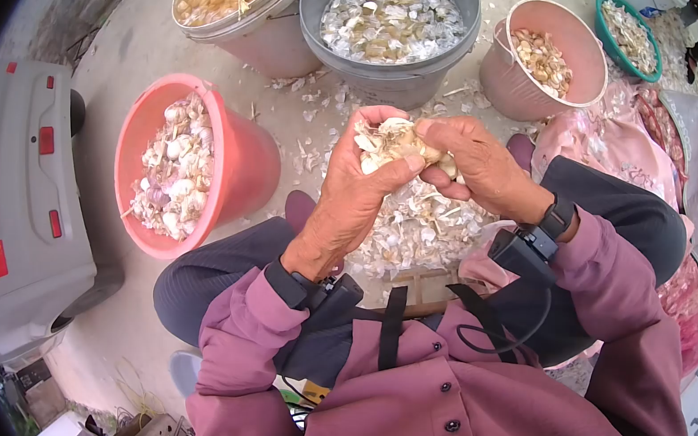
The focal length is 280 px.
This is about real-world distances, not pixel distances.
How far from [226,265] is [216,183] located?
0.488ft

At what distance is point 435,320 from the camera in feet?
1.11

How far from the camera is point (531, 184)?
7.40 inches

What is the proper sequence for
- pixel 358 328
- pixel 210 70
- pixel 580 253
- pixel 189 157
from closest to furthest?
pixel 580 253, pixel 358 328, pixel 189 157, pixel 210 70

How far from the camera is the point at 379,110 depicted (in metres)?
0.23

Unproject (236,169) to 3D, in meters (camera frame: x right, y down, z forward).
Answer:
(-0.207, -0.088, 0.468)

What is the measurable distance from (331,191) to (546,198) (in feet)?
0.60

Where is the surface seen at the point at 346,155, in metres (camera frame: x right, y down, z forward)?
(-0.003, -0.052, 0.223)

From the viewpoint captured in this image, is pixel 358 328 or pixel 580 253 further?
pixel 358 328

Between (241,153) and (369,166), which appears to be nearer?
(369,166)

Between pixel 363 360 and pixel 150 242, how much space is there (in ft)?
1.54

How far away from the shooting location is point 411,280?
66.1cm

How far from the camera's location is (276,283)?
9.48 inches

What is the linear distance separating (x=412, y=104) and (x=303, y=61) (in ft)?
0.95

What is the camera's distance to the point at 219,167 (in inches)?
15.64

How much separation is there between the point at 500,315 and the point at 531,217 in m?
0.24

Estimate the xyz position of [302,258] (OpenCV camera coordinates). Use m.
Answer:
(-0.042, 0.036, 0.240)

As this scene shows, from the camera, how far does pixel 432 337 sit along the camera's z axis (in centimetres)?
32.4

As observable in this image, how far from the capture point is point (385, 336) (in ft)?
1.20

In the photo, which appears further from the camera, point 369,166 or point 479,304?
point 479,304

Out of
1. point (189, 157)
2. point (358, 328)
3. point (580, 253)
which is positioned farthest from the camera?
point (189, 157)

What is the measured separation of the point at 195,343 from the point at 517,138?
767 mm

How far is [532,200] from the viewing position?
0.19 m
